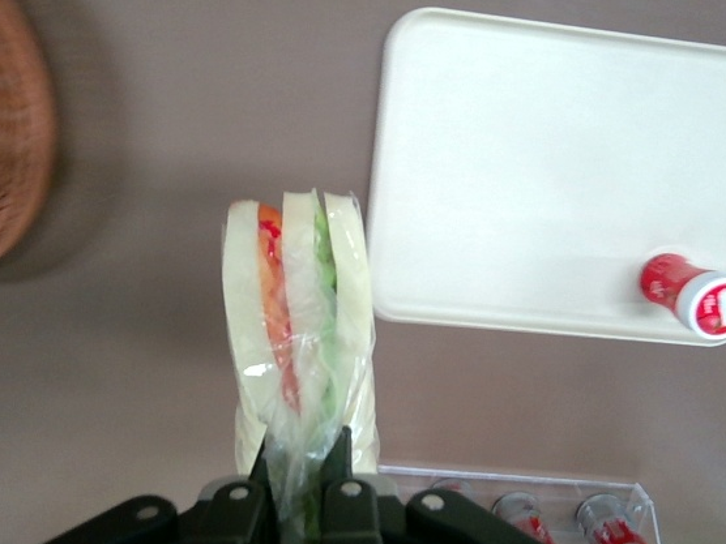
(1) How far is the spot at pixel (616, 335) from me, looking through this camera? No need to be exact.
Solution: 19 inches
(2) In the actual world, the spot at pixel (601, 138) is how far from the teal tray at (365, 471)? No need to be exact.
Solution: Not visible
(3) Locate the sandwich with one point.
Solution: (300, 325)
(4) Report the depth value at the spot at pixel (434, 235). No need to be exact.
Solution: 18 inches
